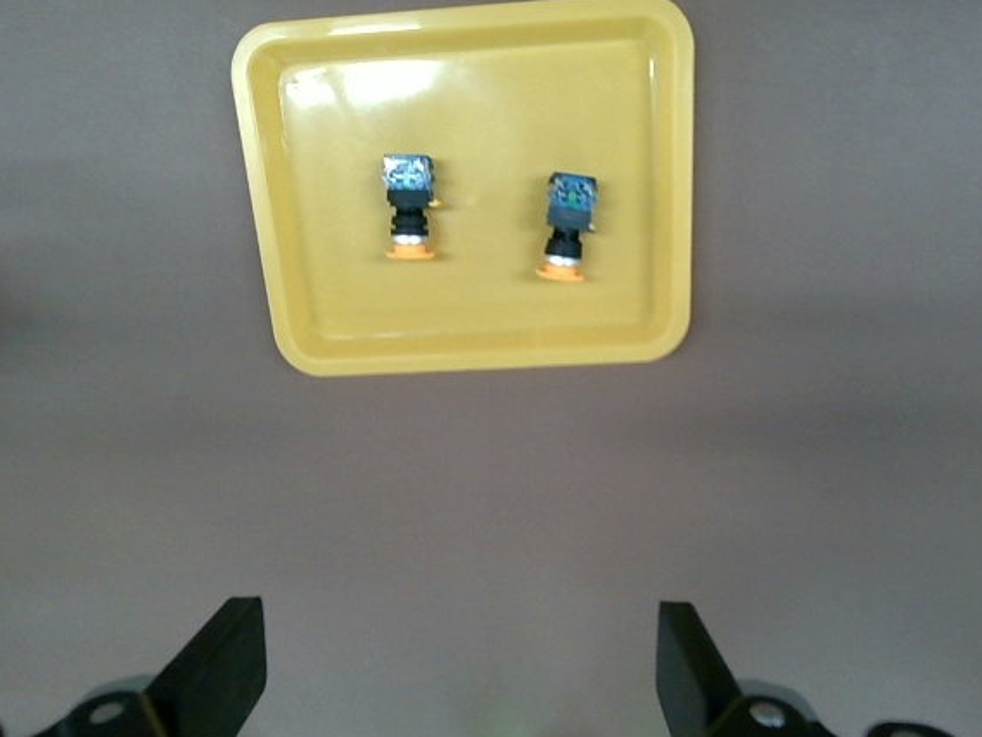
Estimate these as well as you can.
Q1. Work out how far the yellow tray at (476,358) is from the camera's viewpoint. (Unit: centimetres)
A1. 55.0 centimetres.

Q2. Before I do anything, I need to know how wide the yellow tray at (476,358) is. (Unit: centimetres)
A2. Around 33.9 centimetres across.

